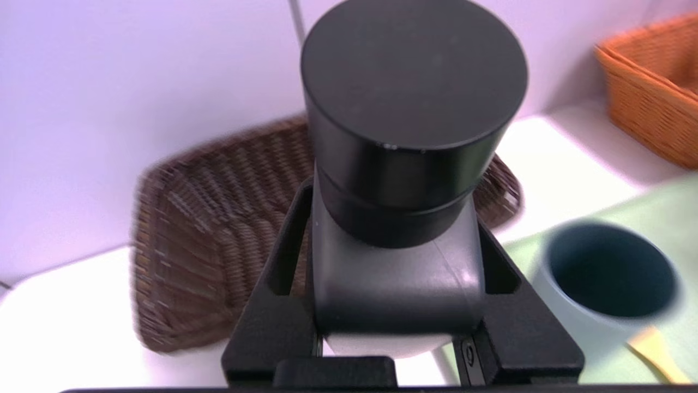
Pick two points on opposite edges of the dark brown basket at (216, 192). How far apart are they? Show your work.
True span ≈ 20.3 cm
Edges: (142, 341), (251, 129)
Apparent span = sqrt((251 - 142)^2 + (341 - 129)^2) = 238 px
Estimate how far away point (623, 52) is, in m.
0.406
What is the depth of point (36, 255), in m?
0.384
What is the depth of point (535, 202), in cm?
37.1
